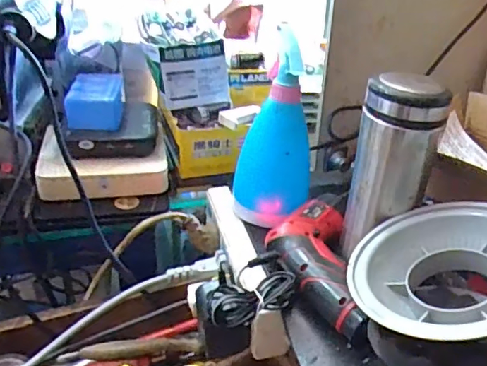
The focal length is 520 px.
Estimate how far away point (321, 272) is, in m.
0.459
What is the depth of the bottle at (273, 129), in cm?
53.3
